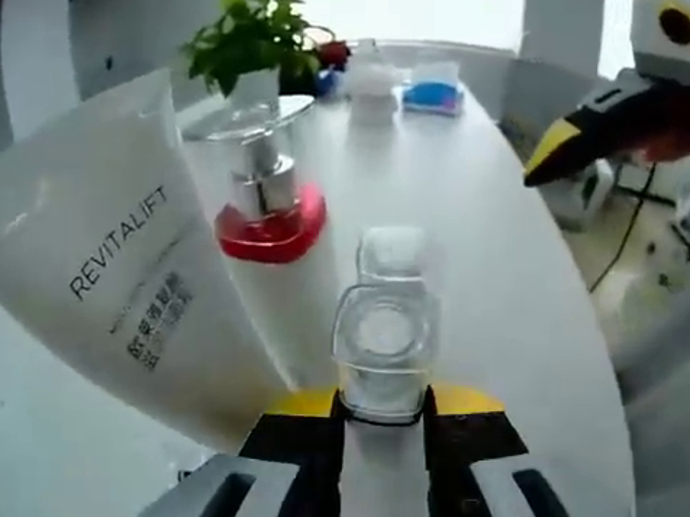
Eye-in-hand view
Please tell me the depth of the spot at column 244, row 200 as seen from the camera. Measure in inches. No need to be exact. 4 inches.
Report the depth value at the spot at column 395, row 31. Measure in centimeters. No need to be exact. 161 centimeters.
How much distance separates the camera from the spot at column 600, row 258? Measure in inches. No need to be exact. 49 inches.
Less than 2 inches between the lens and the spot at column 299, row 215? No.
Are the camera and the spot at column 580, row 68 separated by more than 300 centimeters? No.
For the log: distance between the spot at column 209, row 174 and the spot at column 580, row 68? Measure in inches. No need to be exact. 96 inches.
